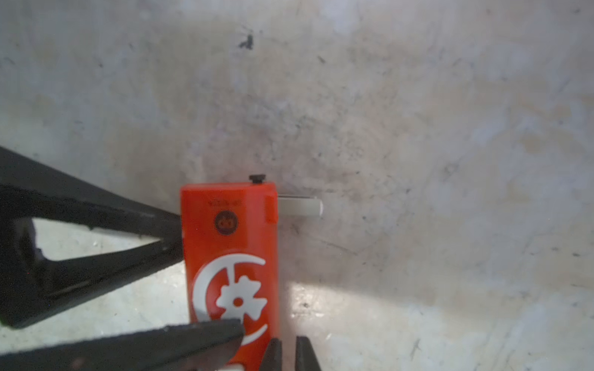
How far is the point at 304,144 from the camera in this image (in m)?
0.10

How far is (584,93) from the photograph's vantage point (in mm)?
92

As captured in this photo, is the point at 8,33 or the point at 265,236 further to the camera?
the point at 8,33

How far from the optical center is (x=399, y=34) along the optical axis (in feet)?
0.31

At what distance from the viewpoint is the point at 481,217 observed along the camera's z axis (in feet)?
0.34

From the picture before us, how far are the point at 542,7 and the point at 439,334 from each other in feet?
0.40

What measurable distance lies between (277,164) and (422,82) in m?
0.06

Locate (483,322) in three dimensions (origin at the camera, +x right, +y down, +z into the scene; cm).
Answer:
(8.1, 5.6, 10.9)

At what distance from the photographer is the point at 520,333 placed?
108 mm

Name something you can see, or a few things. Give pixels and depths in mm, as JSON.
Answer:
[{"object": "plug", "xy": [300, 206], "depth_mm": 109}]

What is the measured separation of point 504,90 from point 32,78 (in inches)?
7.69

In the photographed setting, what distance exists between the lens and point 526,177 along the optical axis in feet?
0.32

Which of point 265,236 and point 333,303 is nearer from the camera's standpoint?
point 265,236

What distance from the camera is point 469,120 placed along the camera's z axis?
9.8cm

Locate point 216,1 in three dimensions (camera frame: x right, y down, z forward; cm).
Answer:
(-3.2, -6.6, 10.0)

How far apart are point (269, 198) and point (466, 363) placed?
11.7cm

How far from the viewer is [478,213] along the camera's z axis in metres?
0.10

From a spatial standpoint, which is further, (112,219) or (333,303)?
(333,303)
